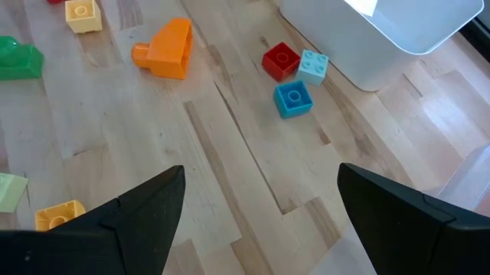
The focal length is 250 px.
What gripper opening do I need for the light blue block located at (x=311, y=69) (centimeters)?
3.1cm
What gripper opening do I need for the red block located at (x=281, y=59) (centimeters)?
3.8cm
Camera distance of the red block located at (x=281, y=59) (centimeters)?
29.6cm
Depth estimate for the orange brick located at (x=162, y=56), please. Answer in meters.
0.265m
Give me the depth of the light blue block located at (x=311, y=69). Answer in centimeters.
28.7cm
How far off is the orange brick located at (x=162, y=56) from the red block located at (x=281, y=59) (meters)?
0.135m
